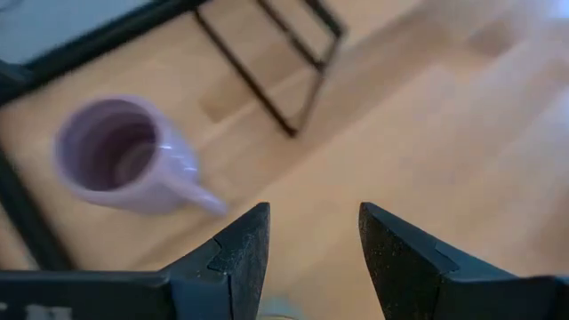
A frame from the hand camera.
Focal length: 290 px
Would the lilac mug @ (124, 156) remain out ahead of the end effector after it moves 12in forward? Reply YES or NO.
NO.
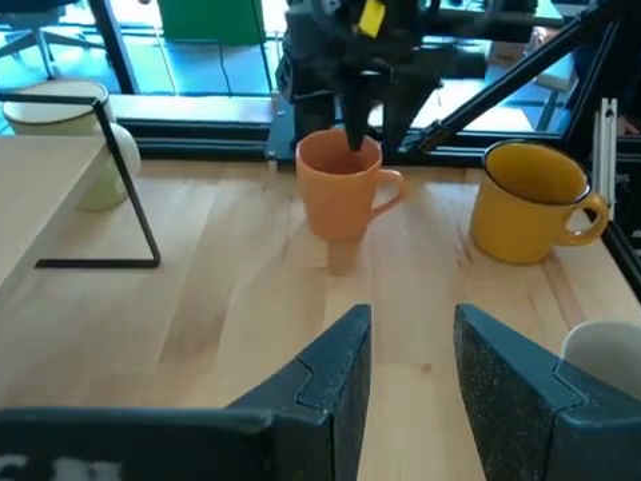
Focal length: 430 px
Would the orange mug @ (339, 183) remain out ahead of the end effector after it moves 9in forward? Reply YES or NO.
YES.
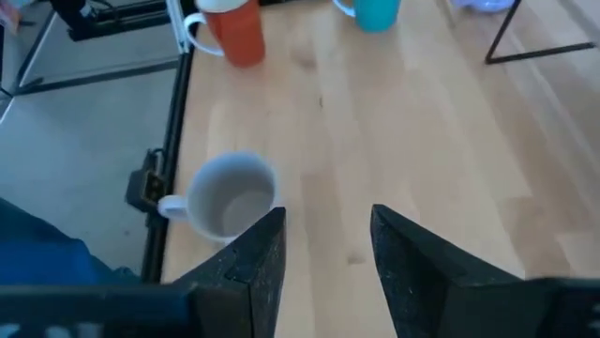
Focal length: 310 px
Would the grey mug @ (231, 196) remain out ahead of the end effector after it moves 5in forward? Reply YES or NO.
YES.
